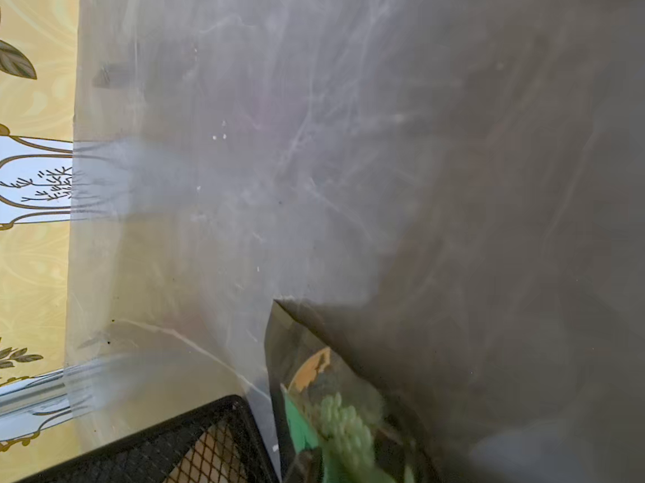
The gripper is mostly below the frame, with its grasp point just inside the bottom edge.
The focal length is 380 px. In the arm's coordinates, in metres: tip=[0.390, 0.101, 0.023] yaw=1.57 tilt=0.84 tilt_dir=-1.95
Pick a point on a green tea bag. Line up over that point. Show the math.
Green tea bag: at (346, 429)
Going straight down, the gripper lands at: (357, 471)
Gap right in the image: about 0.000 m
Gap up in the image: about 0.012 m
Image right, in the arm's axes = (cos(yaw), sin(yaw)) = (cos(1.57), sin(1.57)) = (0.001, 1.000)
Image up, in the arm's axes = (-sin(yaw), cos(yaw)) = (-1.000, 0.001)
Move = gap right * image right + gap up * image up = 0.000 * (0.001, 1.000) + 0.012 * (-1.000, 0.001) = (-0.012, 0.000) m
Target = tip + move = (0.390, 0.101) + (-0.012, 0.000) = (0.378, 0.101) m
Length of the move = sqrt((-0.012)^2 + 0.000^2) = 0.012 m
Lined up before the move (within 0.02 m)? 0.012 < 0.02, so yes
